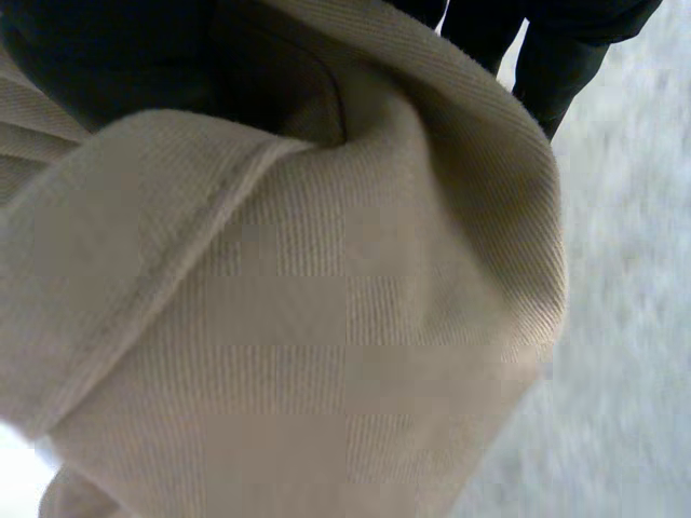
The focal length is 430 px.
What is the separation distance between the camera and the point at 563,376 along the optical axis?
18.73 inches

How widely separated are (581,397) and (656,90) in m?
0.428

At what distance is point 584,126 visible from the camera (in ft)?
1.804

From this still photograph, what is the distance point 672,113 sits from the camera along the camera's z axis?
56.6 cm

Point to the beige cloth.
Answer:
[323, 324]

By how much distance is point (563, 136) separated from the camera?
544 millimetres

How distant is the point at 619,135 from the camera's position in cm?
55.1

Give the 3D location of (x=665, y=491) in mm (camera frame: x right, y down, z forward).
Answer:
(351, 256, 458)

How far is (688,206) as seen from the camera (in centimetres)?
53.7

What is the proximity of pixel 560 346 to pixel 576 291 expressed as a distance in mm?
69

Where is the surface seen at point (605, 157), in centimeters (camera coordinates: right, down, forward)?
(33.9, -12.7, 54.3)

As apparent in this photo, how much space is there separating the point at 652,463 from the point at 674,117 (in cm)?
44.0

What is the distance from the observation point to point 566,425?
0.464 m

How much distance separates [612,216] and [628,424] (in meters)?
0.245

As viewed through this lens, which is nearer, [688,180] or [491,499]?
[491,499]

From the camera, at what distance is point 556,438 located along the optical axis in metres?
0.460
